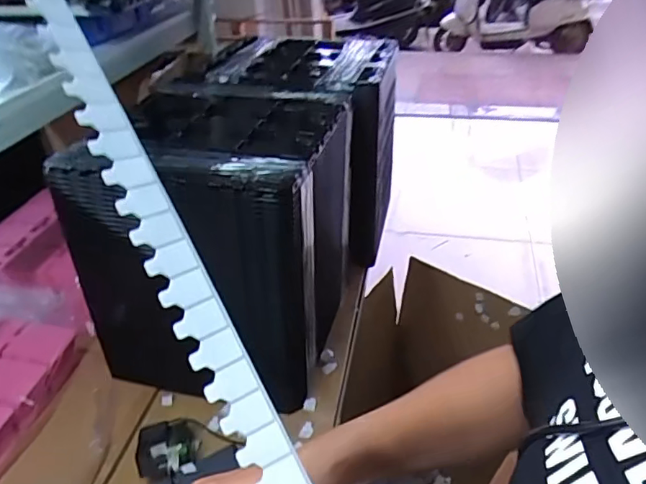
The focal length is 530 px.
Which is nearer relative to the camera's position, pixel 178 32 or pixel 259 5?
pixel 178 32

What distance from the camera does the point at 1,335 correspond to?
864 mm

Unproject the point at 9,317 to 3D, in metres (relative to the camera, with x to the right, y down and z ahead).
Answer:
(-0.520, 0.125, 0.882)

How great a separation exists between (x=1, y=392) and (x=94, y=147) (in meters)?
0.63

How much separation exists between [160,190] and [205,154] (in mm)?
382

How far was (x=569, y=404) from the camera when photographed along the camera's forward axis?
0.916 ft

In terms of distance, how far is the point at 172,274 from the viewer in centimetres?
31.2

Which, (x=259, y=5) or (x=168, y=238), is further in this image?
(x=259, y=5)

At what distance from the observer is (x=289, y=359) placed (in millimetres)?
803

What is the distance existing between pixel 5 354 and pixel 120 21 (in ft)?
1.95

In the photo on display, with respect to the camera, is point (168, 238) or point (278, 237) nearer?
point (168, 238)

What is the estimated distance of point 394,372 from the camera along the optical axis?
132.7 cm

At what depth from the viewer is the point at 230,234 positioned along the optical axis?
65.2 centimetres

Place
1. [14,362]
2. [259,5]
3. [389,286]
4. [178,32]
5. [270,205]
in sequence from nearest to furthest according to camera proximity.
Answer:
[270,205] → [14,362] → [178,32] → [389,286] → [259,5]

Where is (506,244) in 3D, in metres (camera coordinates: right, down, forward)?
(0.812, 0.013, 2.308)

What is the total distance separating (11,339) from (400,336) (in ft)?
2.73

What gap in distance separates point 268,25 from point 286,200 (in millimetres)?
2071

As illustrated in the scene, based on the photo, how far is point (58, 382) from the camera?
2.841 feet

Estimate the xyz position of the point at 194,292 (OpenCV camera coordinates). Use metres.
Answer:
(-0.076, 0.030, 0.313)

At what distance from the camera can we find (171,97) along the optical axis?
873mm

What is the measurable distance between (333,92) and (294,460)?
0.74 m

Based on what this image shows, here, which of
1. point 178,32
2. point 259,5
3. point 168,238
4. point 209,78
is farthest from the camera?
point 259,5

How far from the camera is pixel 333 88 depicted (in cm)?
93.2
